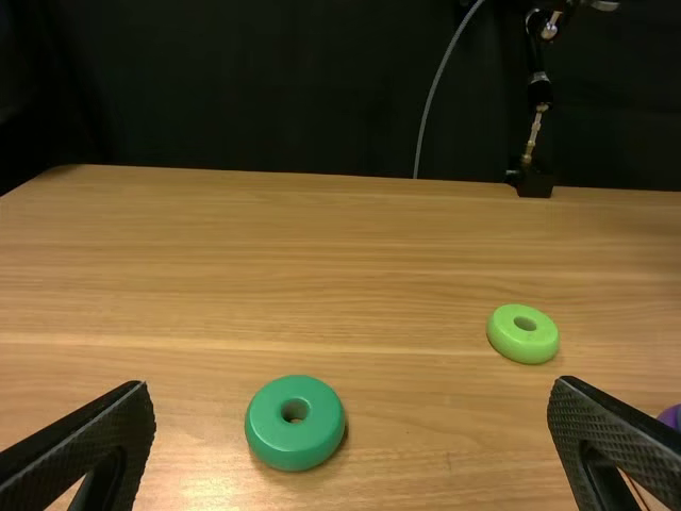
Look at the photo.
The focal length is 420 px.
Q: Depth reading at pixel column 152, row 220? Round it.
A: Roughly 46 centimeters
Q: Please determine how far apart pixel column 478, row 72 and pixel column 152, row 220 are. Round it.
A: Roughly 51 centimeters
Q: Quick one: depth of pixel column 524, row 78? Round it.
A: Roughly 64 centimeters
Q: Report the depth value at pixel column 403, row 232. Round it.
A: Roughly 47 centimeters
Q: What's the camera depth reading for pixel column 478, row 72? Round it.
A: Roughly 63 centimeters
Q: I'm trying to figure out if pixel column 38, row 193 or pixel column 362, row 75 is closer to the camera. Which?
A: Pixel column 38, row 193
